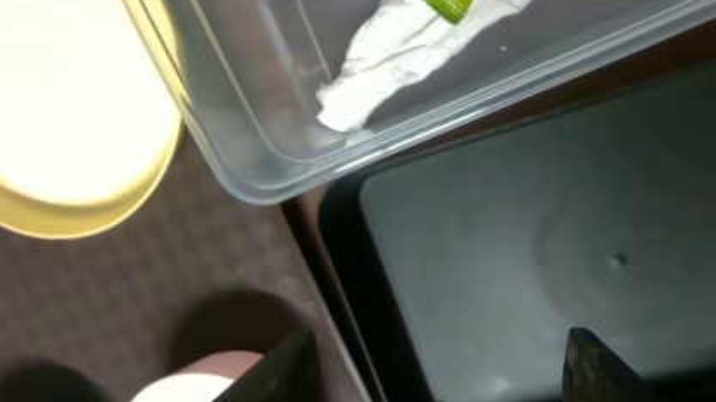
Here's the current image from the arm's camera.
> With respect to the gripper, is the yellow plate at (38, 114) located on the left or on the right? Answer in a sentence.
To center on the yellow plate at (38, 114), the arm must translate left.
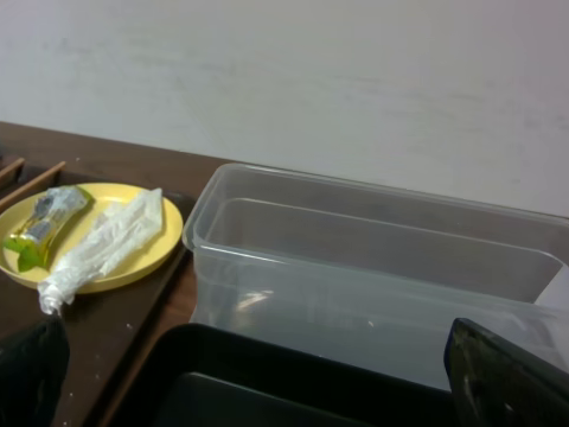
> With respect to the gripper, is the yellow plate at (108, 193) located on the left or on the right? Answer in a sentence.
To center on the yellow plate at (108, 193), the arm must translate left.
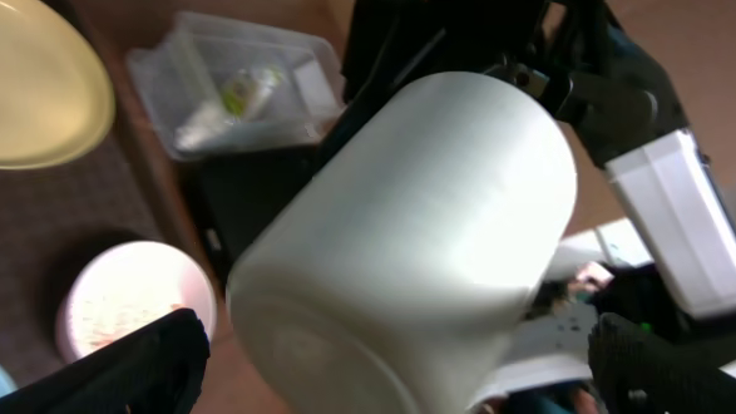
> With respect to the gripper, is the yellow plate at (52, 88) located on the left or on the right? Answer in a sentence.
To center on the yellow plate at (52, 88), the arm must translate left.
